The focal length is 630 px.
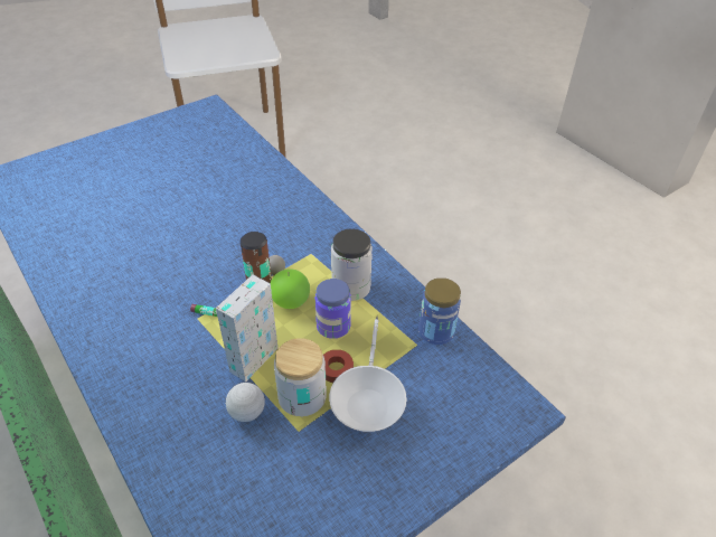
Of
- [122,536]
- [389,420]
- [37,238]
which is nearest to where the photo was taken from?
[389,420]

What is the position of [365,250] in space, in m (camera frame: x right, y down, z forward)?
(0.014, -0.036, 1.225)

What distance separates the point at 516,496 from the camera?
5.551ft

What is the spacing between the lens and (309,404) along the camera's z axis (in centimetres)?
109.2

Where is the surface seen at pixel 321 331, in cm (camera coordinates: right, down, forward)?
(-7.1, 12.3, 123.4)

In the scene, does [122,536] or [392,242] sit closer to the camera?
[122,536]

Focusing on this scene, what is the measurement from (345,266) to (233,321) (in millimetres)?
278

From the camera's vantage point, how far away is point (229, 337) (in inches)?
42.97

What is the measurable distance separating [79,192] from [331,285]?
0.756m

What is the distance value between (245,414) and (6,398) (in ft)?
1.214

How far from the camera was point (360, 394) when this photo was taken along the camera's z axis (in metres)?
1.150

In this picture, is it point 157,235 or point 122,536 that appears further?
point 122,536

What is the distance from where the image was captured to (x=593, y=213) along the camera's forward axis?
2519 mm

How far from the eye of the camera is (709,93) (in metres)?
2.258

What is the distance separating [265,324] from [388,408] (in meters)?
0.266

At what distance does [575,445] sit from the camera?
1.799m

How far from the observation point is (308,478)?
1041 mm
